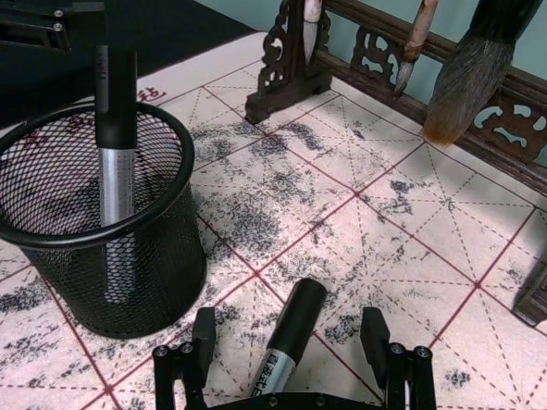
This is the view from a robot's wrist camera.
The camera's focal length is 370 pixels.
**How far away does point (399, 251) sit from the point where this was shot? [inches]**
9.7

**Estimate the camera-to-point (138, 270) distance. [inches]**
6.3

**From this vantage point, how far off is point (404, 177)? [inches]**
11.5

